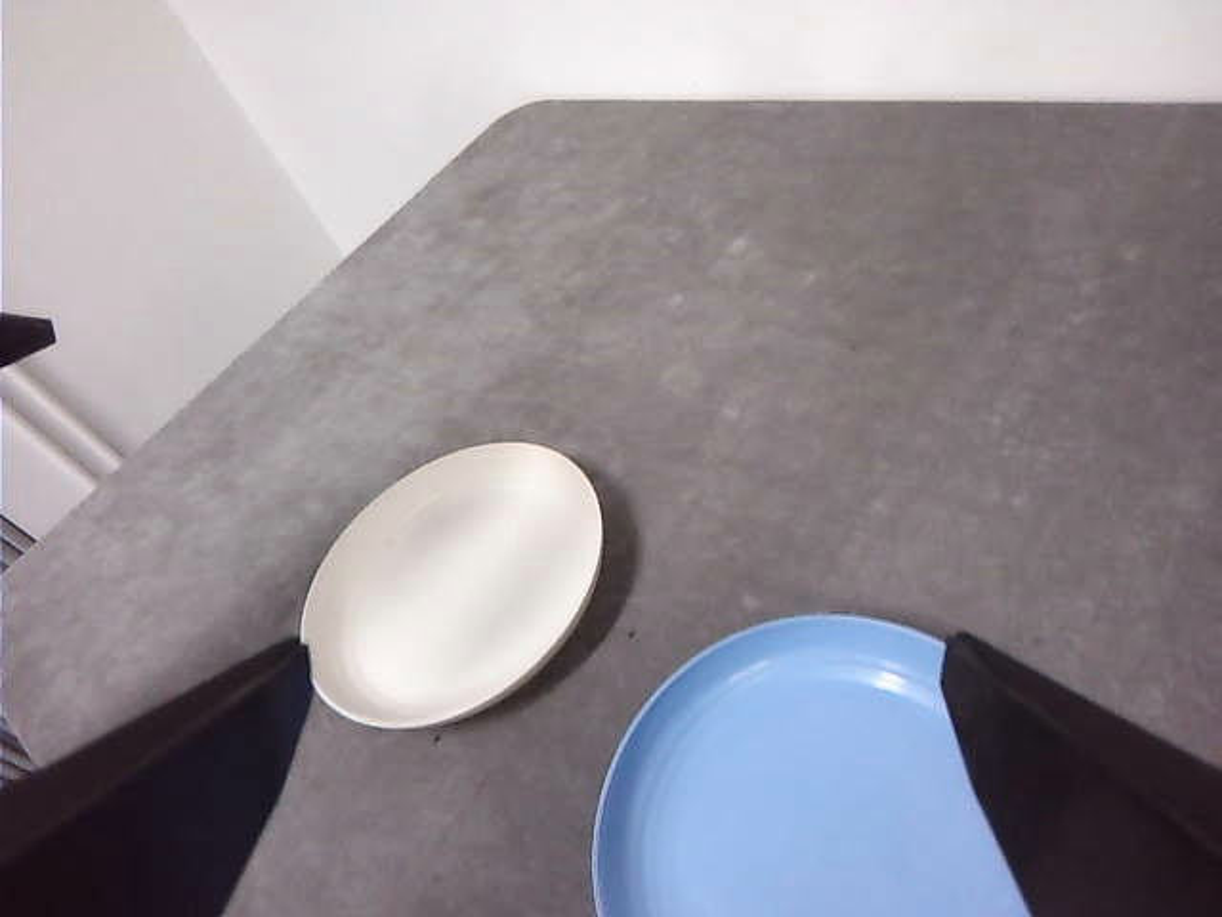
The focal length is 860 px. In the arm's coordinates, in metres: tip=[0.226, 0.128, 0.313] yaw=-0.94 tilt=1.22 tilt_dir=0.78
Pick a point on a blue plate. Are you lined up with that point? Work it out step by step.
Blue plate: pixel (787, 778)
Where the gripper would land if lowered straight down: below the picture
Offset right in the picture ≈ -0.029 m
Offset up in the picture ≈ 0.116 m
Picture right, in the arm's axes = (cos(yaw), sin(yaw)) = (cos(-0.94), sin(-0.94)) = (0.590, -0.808)
Picture up, in the arm's axes = (-sin(yaw), cos(yaw)) = (0.808, 0.590)
Move = offset right × picture right + offset up × picture up = -0.029 × (0.590, -0.808) + 0.116 × (0.808, 0.590) = (0.077, 0.092) m
Target = tip + move = (0.226, 0.128) + (0.077, 0.092) = (0.303, 0.220) m
Length of the move = √(0.077² + 0.092²) = 0.120 m
Lined up (within 0.02 m)? 0.120 ≥ 0.02, so no
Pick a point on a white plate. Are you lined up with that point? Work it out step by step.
White plate: pixel (455, 583)
Where the gripper would land if lowered straight down: below the picture
Offset right in the picture ≈ -0.219 m
Offset up in the picture ≈ 0.273 m
Picture right, in the arm's axes = (cos(yaw), sin(yaw)) = (cos(-0.94), sin(-0.94)) = (0.590, -0.808)
Picture up, in the arm's axes = (-sin(yaw), cos(yaw)) = (0.808, 0.590)
Move = offset right × picture right + offset up × picture up = -0.219 × (0.590, -0.808) + 0.273 × (0.808, 0.590) = (0.091, 0.338) m
Target = tip + move = (0.226, 0.128) + (0.091, 0.338) = (0.317, 0.466) m
Length of the move = √(0.091² + 0.338²) = 0.350 m
Lined up (within 0.02 m)? 0.350 ≥ 0.02, so no
